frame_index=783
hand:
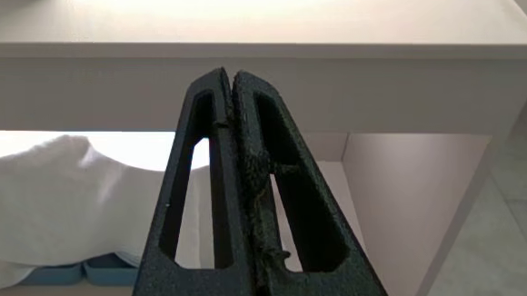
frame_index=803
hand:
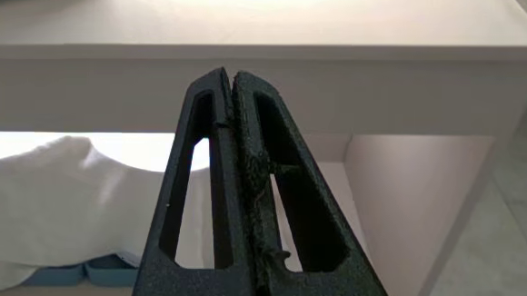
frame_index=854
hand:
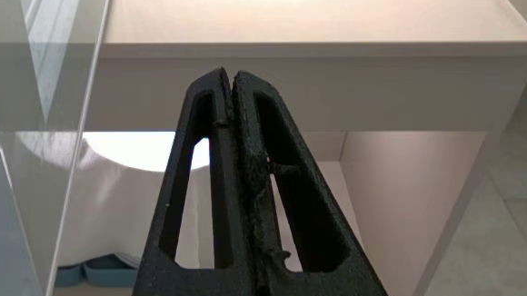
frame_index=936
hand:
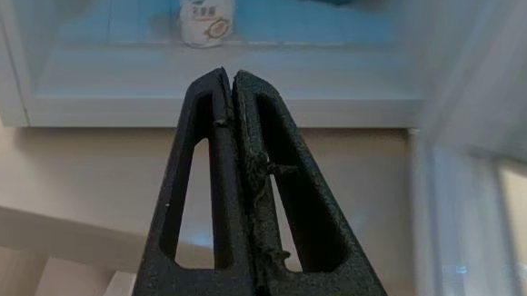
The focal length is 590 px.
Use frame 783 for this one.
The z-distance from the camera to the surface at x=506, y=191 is 163 cm.
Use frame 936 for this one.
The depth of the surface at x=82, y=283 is 92 cm.
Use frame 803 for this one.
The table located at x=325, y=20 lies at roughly 50 cm from the camera.
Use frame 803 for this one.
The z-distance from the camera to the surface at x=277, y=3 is 51 cm.
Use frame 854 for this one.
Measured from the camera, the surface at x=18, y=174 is 20 cm away.
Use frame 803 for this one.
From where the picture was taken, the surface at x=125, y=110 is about 50 cm away.
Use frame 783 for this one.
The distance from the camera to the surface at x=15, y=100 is 48 cm.
